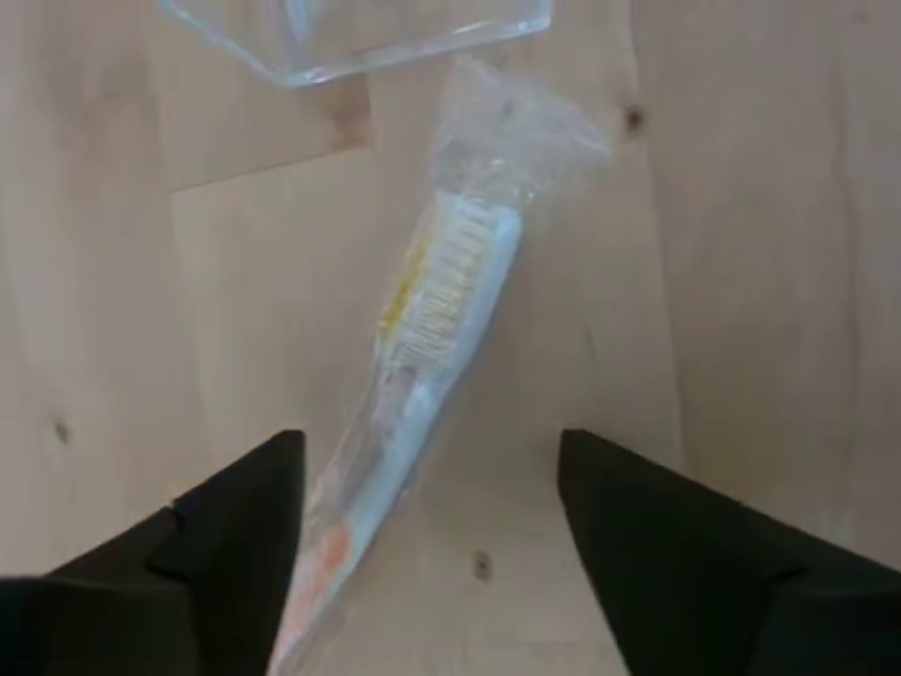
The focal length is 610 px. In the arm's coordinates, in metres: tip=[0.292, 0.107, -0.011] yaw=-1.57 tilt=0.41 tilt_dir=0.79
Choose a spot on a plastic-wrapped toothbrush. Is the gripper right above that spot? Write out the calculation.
Plastic-wrapped toothbrush: pixel (517, 147)
Where the gripper would land: (430, 449)
Gap right in the picture ~ 0.015 m
Gap up in the picture ~ 0.050 m
Picture right, in the arm's axes = (cos(yaw), sin(yaw)) = (cos(-1.57), sin(-1.57)) = (0.001, -1.000)
Picture up, in the arm's axes = (-sin(yaw), cos(yaw)) = (1.000, 0.001)
Move = gap right * picture right + gap up * picture up = 0.015 * (0.001, -1.000) + 0.050 * (1.000, 0.001) = (0.050, -0.015) m
Goal = tip + move = (0.292, 0.107) + (0.050, -0.015) = (0.342, 0.092) m
Distance to move = sqrt(0.050**2 + (-0.015)**2) = 0.052 m
Lined up (within 0.02 m)? 0.052 >= 0.02, so no
